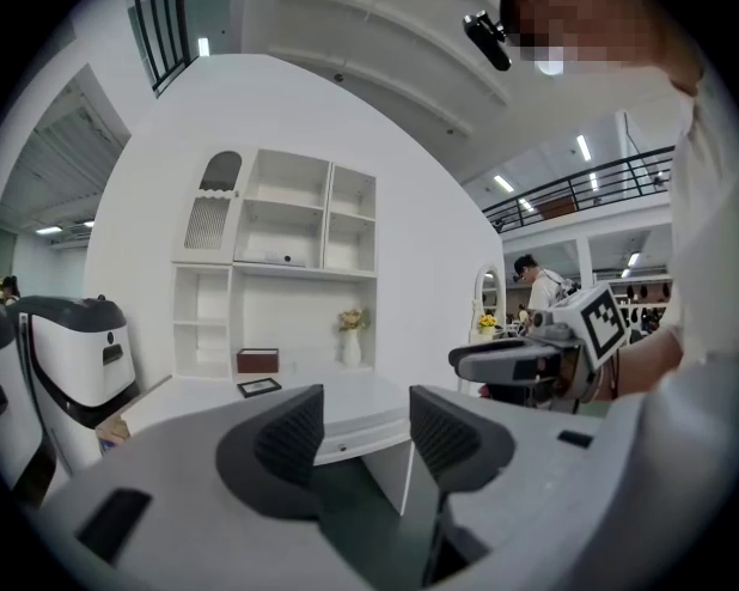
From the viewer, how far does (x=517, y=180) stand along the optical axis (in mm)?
3133

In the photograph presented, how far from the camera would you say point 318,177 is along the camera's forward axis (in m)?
0.995

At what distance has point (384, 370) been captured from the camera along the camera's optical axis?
1147 mm

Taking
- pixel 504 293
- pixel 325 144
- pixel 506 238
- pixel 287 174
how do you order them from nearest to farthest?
pixel 287 174
pixel 325 144
pixel 504 293
pixel 506 238

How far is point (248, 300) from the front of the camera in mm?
894

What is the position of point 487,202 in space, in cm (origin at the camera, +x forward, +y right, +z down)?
(360.2, 281.7, -224.7)

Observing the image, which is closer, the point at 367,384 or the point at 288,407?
the point at 288,407

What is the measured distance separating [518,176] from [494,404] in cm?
539.0

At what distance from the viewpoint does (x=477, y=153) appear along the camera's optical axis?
9.620 feet

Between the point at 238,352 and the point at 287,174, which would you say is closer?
the point at 238,352

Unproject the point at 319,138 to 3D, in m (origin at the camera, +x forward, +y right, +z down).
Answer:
(1.072, -0.373, -1.168)

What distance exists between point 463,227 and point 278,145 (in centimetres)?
176.7

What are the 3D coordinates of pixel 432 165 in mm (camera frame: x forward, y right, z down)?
(1566, 636, -1337)

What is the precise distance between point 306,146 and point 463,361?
1.513 m

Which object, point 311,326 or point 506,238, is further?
point 506,238

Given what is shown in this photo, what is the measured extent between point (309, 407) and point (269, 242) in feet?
3.521

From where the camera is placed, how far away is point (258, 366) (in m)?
0.772

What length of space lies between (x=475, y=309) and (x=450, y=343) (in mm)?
510

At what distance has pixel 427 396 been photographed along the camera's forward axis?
0.297 feet

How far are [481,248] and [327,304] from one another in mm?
1775

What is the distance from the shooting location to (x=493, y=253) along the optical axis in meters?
1.928

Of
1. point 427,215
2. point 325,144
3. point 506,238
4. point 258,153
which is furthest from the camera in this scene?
point 506,238

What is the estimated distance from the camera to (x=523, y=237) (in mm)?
3066
